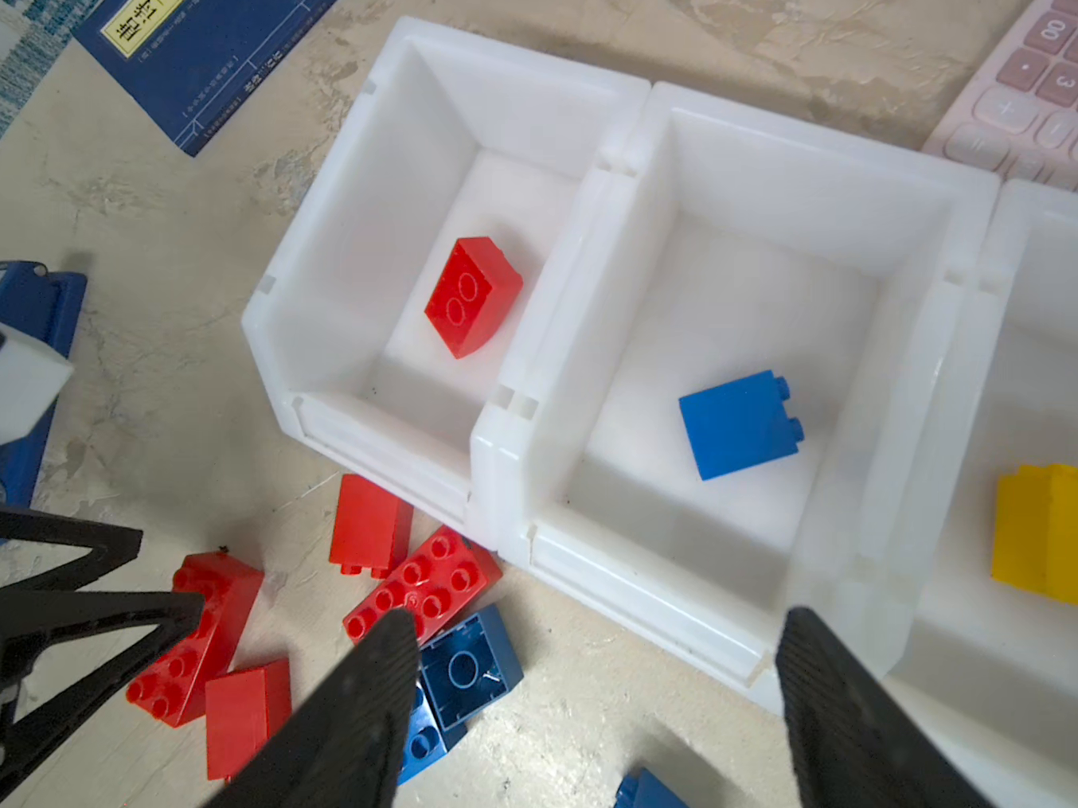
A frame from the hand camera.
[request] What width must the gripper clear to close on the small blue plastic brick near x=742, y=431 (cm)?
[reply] 3.9 centimetres
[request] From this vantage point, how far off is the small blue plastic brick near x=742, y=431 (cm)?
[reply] 21.2 centimetres
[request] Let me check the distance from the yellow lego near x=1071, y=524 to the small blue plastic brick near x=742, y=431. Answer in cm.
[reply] 11.1 centimetres
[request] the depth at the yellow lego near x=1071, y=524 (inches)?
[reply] 7.2 inches
